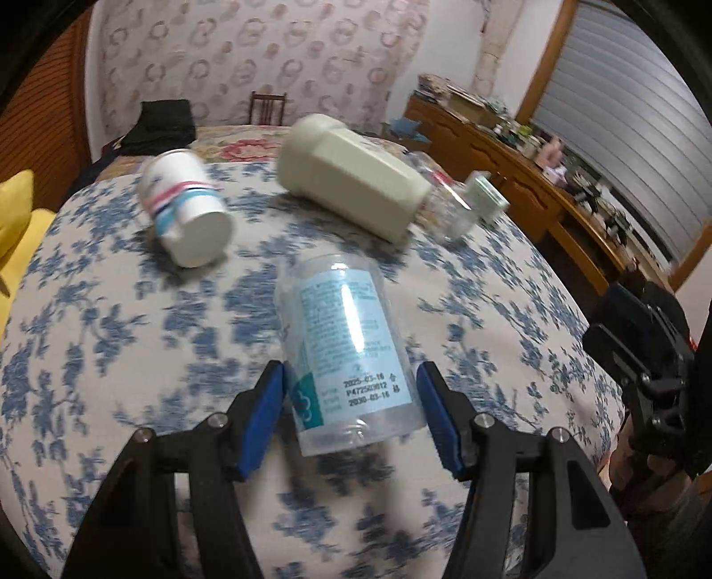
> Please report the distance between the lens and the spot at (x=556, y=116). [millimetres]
Its depth is about 1129 mm.
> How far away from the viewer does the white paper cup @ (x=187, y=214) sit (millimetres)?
It's about 153 mm away.
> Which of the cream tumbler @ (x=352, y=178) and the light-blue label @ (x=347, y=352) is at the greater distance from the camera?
The cream tumbler is more distant.
